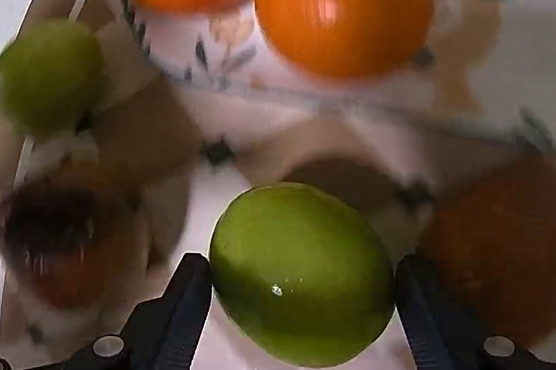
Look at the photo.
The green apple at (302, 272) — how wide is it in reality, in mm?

Approximately 54 millimeters.

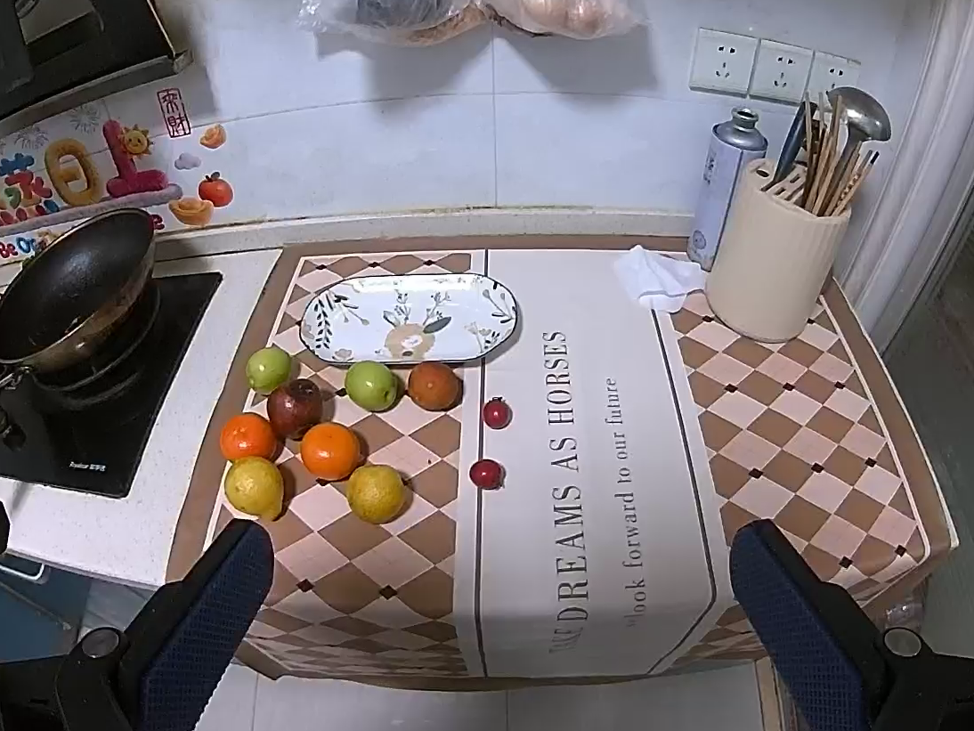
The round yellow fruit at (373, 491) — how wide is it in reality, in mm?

Approximately 56 millimeters.

